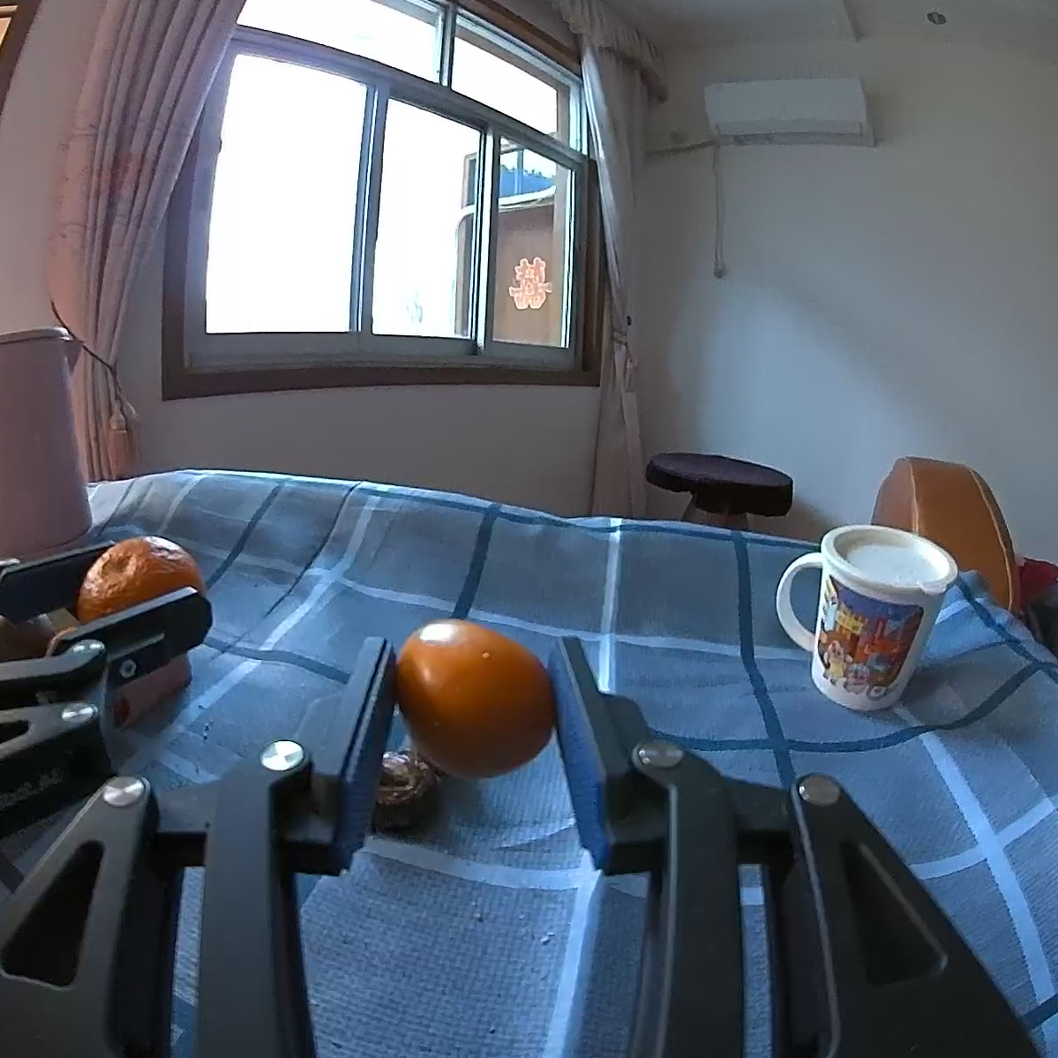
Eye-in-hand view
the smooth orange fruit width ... 3.2 centimeters
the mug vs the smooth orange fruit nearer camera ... the smooth orange fruit
